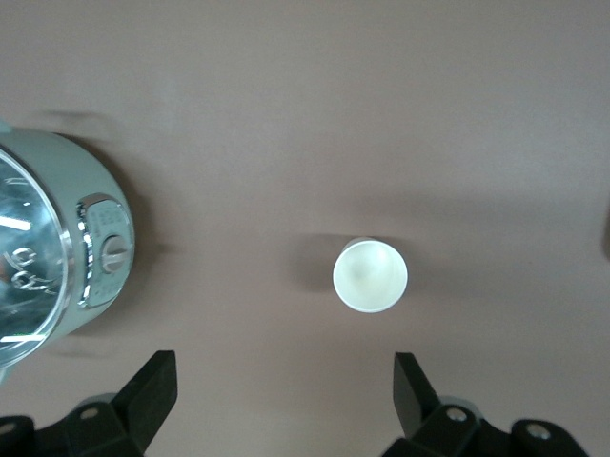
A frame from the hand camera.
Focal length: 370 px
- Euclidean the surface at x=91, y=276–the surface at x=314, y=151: 27.6 centimeters.
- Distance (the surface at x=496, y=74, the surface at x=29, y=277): 58.4 centimeters.
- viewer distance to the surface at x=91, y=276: 36.7 centimeters.
